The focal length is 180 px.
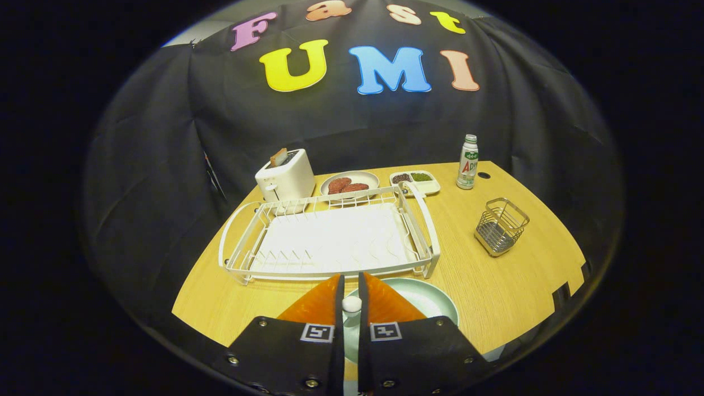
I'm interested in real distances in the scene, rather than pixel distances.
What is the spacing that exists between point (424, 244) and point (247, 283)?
0.396 meters

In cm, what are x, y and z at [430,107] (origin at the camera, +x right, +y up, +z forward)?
(37.1, 50.0, 71.9)

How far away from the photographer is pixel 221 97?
2.004ft

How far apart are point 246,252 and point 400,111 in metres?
0.869

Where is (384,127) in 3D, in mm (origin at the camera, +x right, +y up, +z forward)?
(146, 370, 783)

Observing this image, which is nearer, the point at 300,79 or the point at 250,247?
the point at 250,247

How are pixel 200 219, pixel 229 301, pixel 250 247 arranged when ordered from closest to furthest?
pixel 229 301, pixel 250 247, pixel 200 219

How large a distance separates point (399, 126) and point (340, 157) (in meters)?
0.327

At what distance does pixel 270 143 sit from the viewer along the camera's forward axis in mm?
789

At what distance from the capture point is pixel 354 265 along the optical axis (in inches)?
14.16

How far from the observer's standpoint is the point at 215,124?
2.262 feet

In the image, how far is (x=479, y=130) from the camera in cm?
74.7

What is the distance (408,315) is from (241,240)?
410mm

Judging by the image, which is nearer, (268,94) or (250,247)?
(250,247)

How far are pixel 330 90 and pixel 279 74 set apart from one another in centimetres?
26.6

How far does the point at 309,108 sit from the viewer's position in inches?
28.21

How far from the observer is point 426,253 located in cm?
29.0

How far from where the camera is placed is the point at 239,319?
0.236 meters

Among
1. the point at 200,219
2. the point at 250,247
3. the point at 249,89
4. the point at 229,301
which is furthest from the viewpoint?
the point at 200,219

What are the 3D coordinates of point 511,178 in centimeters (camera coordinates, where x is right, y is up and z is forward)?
(68.4, 10.7, 56.8)

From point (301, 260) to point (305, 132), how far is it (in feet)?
2.120

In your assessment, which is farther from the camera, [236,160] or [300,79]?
[236,160]

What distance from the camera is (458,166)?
2.389 ft
